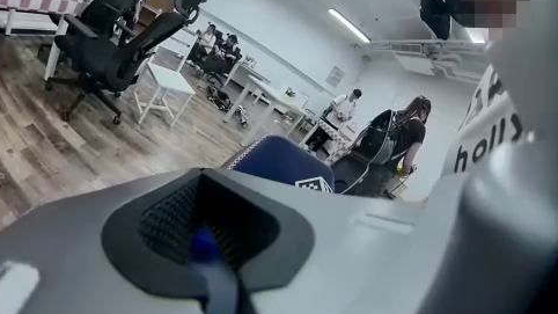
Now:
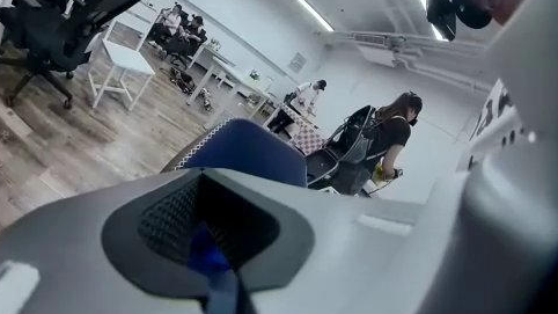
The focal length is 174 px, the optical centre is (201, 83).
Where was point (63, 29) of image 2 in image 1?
[117, 56]
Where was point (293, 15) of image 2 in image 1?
[328, 28]
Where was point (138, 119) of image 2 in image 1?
[178, 135]
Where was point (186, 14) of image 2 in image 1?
[221, 33]
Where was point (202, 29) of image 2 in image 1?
[236, 47]
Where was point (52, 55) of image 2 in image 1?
[107, 77]
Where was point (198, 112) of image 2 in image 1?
[235, 130]
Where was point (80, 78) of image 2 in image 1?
[126, 96]
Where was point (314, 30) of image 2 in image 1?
[350, 42]
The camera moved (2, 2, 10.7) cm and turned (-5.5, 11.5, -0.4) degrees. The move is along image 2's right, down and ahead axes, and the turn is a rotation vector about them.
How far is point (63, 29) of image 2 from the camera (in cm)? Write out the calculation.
Match in image 1: (117, 56)
Lens distortion: too large to triangulate
Depth by eye ≈ 72.5 cm
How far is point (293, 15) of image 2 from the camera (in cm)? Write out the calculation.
Match in image 1: (328, 28)
Lens distortion: too large to triangulate
Depth by eye ≈ 472.0 cm
